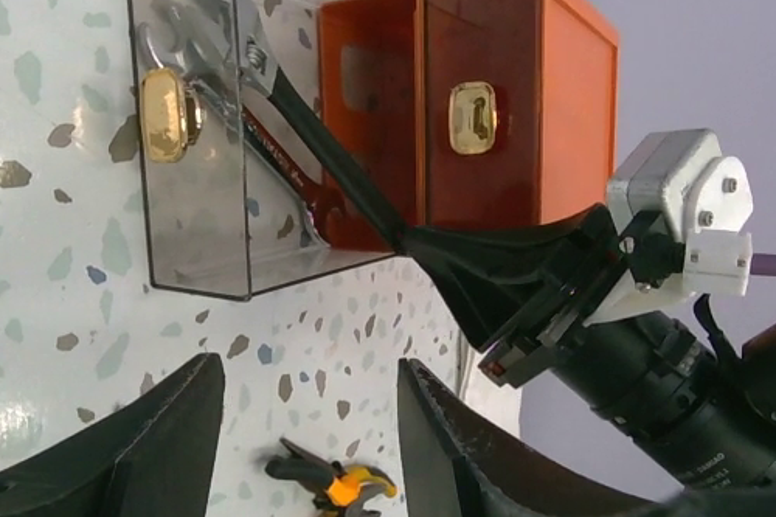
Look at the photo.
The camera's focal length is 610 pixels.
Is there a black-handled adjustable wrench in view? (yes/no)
yes
